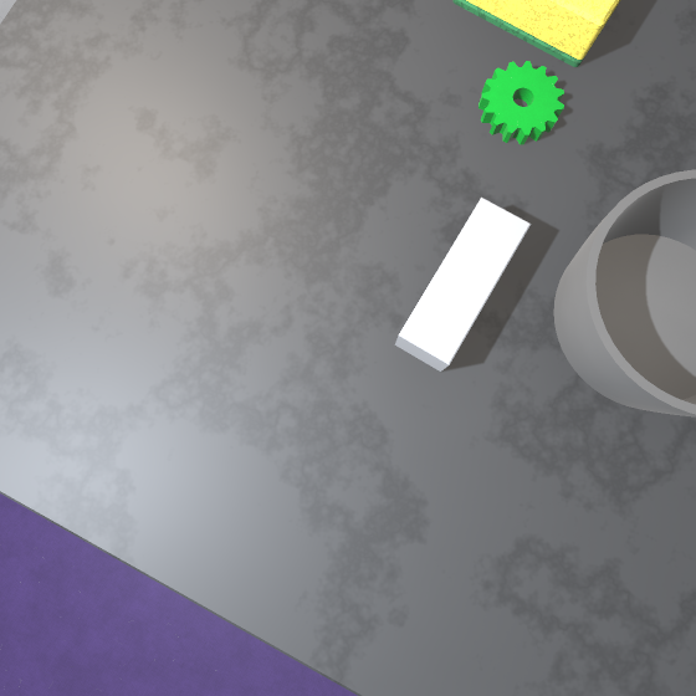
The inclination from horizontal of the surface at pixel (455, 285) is 0°.
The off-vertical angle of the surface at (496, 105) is 89°.
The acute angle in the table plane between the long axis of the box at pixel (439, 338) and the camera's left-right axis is 59°.
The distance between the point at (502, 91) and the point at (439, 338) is 175 millimeters.
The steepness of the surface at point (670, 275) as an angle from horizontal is 0°.
